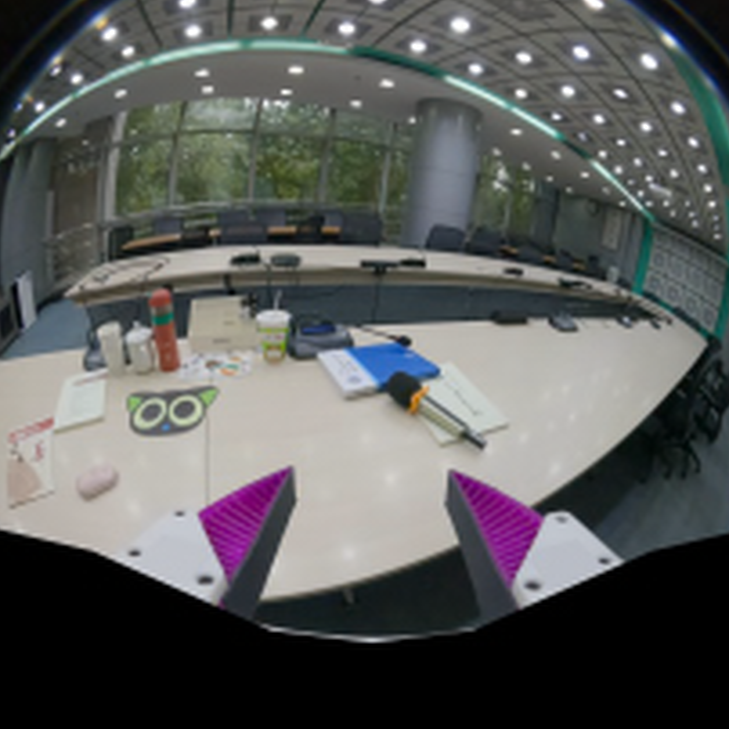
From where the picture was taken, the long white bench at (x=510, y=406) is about 80.4 cm away.
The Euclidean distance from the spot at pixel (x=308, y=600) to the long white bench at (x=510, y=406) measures 99.7 cm.
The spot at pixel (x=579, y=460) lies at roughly 61.3 cm from the camera.
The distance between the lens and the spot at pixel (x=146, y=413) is 59.5 cm.
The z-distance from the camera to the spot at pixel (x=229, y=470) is 51.8 cm.
